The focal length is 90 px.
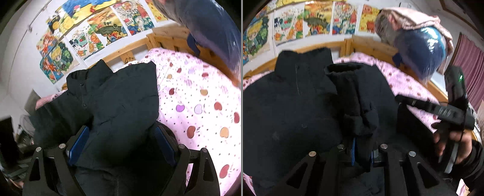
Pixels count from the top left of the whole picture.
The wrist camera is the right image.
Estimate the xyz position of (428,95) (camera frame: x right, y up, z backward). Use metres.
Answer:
(0.279, 0.039, -0.314)

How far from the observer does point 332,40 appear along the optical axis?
2.354ft

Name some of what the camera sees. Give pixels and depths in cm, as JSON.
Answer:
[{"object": "wooden-framed bed", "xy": [371, 47], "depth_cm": 63.2}, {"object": "fleecy sleeve cuff", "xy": [351, 93], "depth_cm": 9.1}]

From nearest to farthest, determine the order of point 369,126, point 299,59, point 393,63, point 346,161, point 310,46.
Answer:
point 346,161
point 369,126
point 299,59
point 393,63
point 310,46

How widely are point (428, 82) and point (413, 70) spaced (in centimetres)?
11.1

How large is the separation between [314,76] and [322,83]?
0.164 feet

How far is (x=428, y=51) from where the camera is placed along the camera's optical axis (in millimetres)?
283

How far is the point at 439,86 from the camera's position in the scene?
0.383 meters

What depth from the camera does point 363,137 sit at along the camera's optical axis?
9.1 cm

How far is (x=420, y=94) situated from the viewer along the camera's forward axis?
1.028 ft

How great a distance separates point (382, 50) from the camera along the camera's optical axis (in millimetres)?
574

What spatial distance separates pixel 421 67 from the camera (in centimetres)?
34.0

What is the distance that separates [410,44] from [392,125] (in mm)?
381

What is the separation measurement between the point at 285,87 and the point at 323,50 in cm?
18.7

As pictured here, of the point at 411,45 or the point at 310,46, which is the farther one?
the point at 310,46

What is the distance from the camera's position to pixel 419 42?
285mm

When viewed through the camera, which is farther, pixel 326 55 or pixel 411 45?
pixel 411 45

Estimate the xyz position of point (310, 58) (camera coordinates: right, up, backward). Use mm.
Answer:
(-180, 164, -262)
